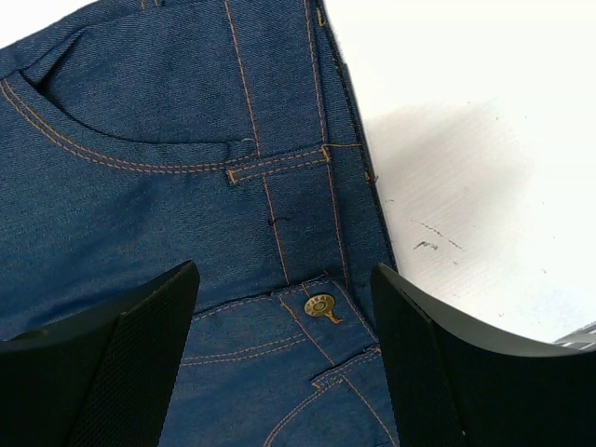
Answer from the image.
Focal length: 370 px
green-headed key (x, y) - No green-headed key in this image.
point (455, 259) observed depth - 9 in.
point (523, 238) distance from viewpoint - 9 in.
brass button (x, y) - (318, 305)
